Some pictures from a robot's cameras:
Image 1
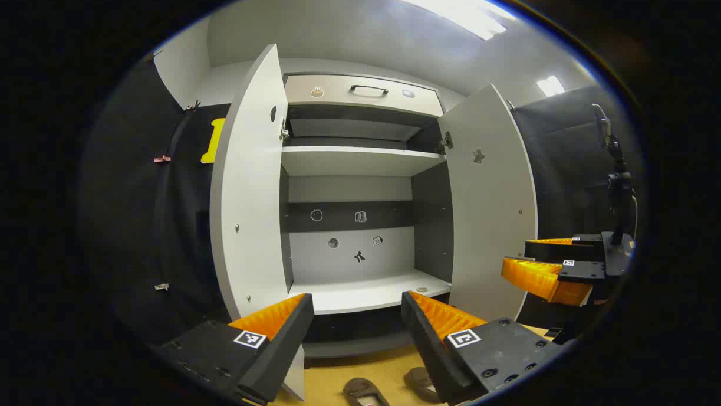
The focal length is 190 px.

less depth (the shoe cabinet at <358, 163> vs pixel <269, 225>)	pixel <269, 225>
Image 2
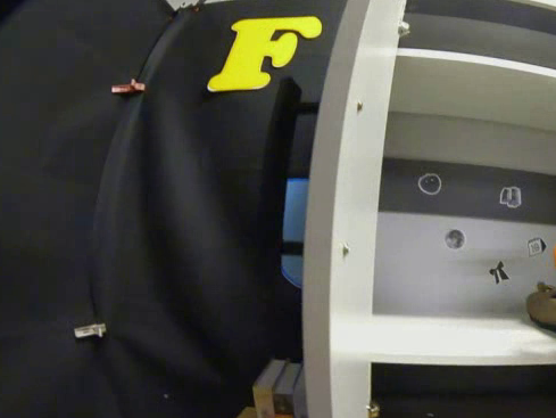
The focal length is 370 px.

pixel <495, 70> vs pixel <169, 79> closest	pixel <495, 70>
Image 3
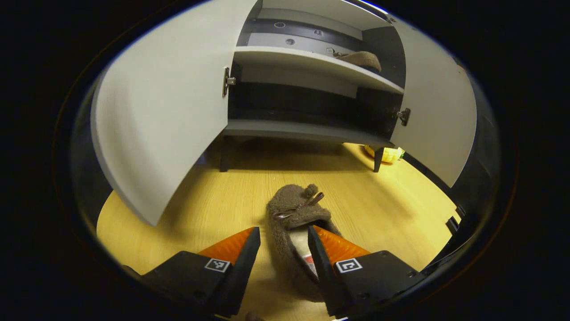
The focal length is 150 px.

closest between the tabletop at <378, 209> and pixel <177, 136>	pixel <177, 136>
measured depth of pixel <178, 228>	16.8 cm
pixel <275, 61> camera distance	28.8 cm
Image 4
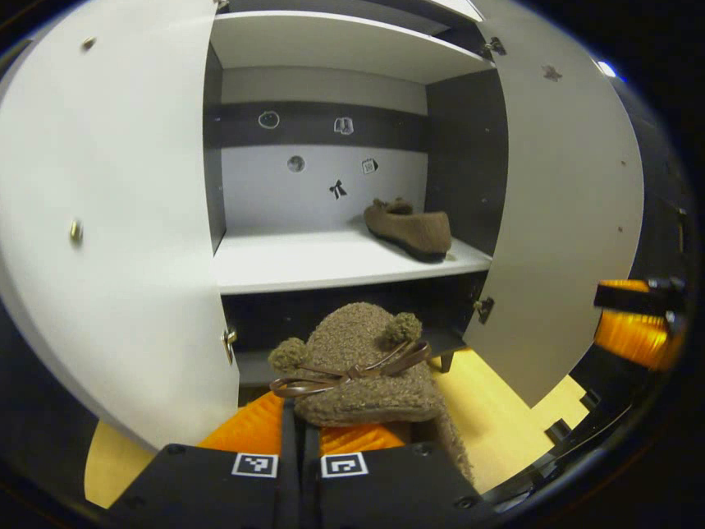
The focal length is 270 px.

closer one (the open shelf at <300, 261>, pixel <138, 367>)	pixel <138, 367>
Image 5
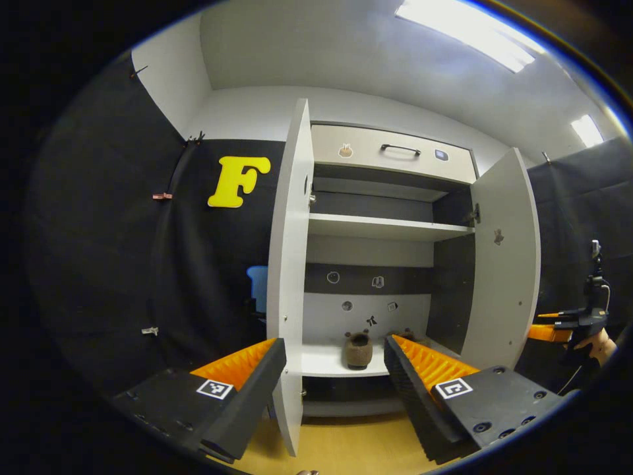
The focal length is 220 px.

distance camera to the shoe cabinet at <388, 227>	53.5 cm
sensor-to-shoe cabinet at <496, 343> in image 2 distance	39.7 cm
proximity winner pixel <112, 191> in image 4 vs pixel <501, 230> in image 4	pixel <112, 191> in image 4
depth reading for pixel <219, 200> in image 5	88.9 cm
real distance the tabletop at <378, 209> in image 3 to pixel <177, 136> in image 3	38.3 cm
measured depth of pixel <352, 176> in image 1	71.8 cm
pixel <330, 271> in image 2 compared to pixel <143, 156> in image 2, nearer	pixel <330, 271> in image 2
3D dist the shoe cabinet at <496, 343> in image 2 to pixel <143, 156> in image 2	94.3 cm
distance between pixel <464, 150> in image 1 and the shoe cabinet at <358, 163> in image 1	31.4 cm
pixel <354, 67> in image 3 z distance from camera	22.3 cm
